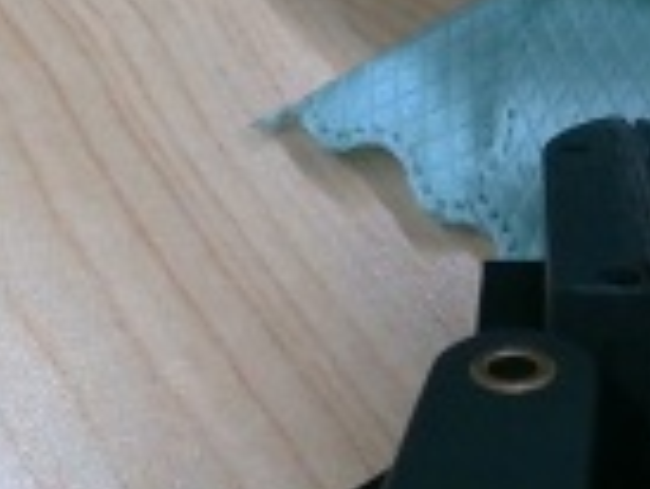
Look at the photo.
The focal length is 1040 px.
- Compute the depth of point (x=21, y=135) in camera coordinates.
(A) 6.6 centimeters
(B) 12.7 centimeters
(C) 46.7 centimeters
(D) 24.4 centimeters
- (B)
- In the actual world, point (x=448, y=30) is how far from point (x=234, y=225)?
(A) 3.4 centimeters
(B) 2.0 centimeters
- (A)
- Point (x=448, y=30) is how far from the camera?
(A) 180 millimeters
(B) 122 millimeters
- (B)
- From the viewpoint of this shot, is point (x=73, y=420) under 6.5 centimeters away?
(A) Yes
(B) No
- (B)
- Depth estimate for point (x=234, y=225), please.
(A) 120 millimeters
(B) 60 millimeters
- (A)
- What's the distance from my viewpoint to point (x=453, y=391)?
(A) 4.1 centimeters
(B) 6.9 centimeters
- (B)
